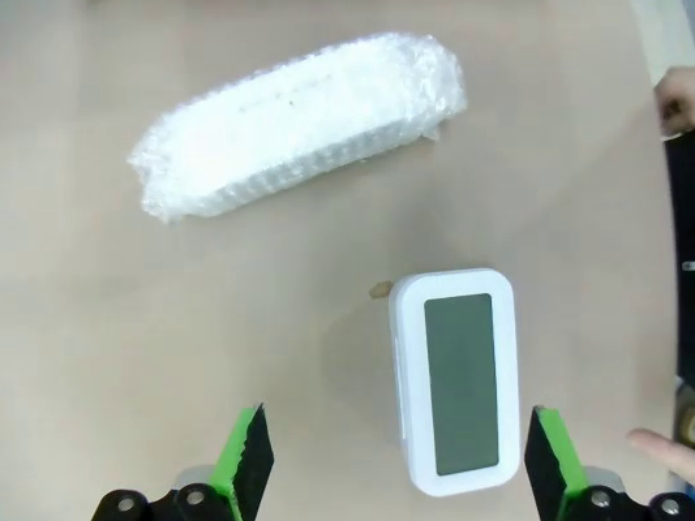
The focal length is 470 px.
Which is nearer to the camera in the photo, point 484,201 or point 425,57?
point 425,57

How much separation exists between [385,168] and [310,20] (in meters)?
0.120

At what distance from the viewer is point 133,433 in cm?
29.7

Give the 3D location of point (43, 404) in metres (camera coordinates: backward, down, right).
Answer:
(-0.294, 0.105, -0.231)

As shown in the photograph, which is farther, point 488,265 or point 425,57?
point 488,265

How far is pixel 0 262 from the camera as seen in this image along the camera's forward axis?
0.292 m

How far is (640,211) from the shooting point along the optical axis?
31.5cm

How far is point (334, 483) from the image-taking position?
0.997 feet

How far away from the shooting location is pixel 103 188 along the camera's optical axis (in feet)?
0.973

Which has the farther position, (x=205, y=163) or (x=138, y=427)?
(x=138, y=427)

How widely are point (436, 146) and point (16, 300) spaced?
0.324m

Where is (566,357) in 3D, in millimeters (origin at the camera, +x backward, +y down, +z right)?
(-312, 69, 158)

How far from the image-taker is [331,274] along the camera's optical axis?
11.96 inches

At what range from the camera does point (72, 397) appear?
0.969 feet

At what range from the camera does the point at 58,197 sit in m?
0.295

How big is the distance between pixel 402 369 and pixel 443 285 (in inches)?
2.14

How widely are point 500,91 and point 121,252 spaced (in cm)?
28.4

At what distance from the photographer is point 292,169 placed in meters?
0.248

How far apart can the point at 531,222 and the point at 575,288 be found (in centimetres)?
5.9

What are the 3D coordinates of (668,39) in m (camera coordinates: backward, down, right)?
(-1.203, -0.760, 1.057)

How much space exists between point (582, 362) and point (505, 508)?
12.5 centimetres
